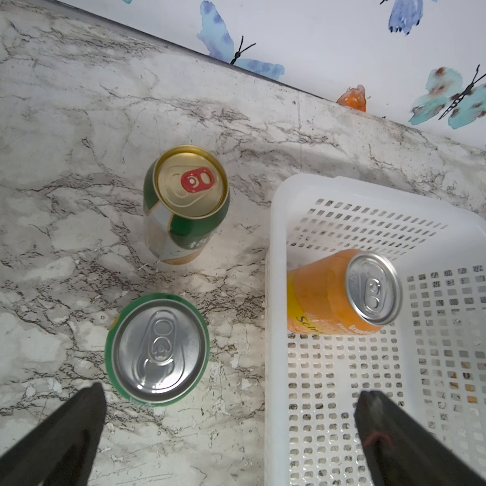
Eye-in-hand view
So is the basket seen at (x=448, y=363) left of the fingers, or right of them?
right
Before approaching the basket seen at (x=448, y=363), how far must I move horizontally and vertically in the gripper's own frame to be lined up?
right by 23.9 centimetres, then down by 15.1 centimetres
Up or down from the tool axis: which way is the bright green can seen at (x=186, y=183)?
up
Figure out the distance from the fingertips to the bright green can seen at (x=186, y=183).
13.6 centimetres
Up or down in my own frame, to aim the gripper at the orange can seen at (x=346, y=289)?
down
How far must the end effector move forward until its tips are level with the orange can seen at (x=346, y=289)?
10.0 centimetres
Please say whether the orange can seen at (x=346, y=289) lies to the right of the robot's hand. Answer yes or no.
yes
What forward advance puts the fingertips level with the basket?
14.9 centimetres
